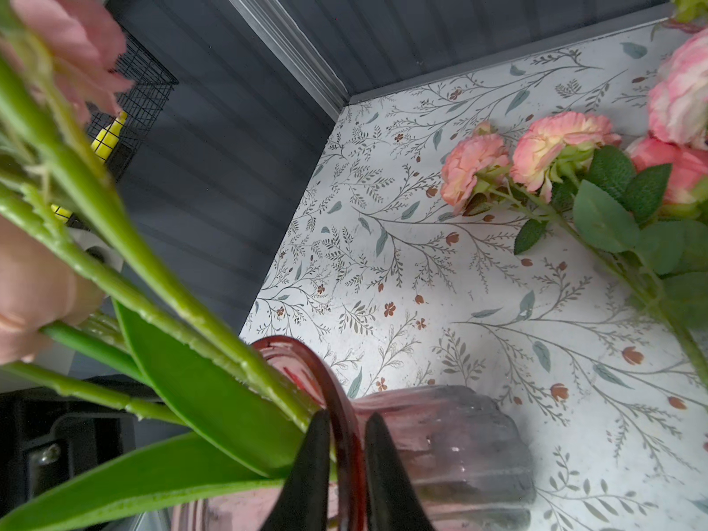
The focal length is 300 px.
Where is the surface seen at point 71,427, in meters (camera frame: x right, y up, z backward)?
(-0.118, -0.063, -0.123)

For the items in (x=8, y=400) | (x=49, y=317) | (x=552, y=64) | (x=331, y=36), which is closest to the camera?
(x=49, y=317)

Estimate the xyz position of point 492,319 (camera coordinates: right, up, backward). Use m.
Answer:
(0.129, -0.047, -0.281)

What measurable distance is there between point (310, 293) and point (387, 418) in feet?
0.89

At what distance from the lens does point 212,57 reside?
0.48m

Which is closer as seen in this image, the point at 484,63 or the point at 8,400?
the point at 8,400

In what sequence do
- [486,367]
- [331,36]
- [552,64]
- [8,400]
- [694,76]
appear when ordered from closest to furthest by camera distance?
[8,400]
[694,76]
[486,367]
[552,64]
[331,36]

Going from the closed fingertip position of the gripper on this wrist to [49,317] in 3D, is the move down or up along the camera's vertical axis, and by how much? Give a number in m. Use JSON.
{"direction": "up", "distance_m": 0.035}

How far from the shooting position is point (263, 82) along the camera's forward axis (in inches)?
21.52

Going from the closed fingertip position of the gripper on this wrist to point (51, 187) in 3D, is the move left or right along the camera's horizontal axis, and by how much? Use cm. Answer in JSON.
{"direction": "left", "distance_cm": 5.7}

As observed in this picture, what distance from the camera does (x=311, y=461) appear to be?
7.1 cm

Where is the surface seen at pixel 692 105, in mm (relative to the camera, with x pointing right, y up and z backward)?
(205, 91, -182)

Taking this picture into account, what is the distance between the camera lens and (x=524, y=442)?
0.23 metres

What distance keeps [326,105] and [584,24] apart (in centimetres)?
44.4

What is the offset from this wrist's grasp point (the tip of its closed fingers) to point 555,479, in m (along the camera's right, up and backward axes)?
(0.146, -0.094, -0.122)

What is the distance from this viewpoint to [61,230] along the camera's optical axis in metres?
0.07

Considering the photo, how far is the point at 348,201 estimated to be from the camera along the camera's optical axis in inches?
18.99

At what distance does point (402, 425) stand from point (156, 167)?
488mm

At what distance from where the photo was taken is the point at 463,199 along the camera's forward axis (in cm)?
29.1

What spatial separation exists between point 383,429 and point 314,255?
1.360 feet

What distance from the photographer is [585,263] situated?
25.1 centimetres

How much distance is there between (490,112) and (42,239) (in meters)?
0.42

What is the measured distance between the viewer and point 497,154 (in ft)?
0.92

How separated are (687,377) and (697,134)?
14.4 centimetres

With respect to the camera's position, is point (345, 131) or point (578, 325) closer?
point (578, 325)

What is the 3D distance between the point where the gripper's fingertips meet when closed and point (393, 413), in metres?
0.13

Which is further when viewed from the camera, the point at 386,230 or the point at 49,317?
the point at 386,230
